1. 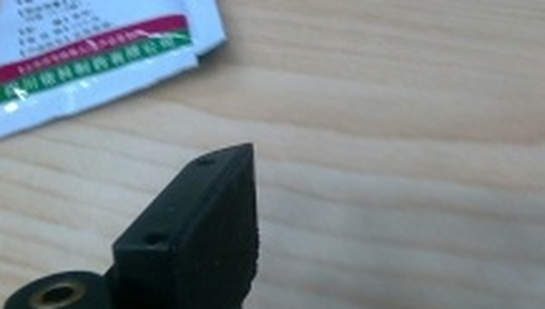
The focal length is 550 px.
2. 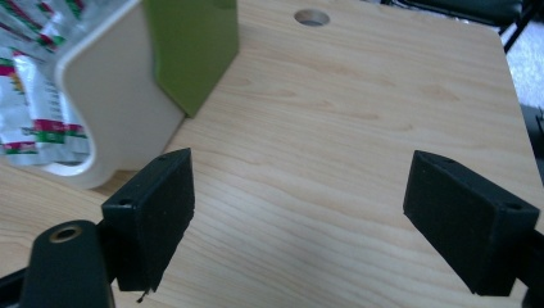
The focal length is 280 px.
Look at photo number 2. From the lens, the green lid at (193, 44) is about 22.3 cm away.
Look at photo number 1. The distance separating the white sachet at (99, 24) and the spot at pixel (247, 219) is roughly 10.6 cm.
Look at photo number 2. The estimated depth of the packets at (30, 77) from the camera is 15.8 cm.
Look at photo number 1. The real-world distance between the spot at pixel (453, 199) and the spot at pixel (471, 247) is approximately 1.3 cm.
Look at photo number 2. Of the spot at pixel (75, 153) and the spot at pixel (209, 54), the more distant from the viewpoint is the spot at pixel (209, 54).
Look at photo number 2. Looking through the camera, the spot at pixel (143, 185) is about 7.2 cm away.
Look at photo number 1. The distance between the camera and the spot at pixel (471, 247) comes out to 12.5 cm.
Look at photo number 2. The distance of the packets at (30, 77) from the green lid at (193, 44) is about 10.8 cm.
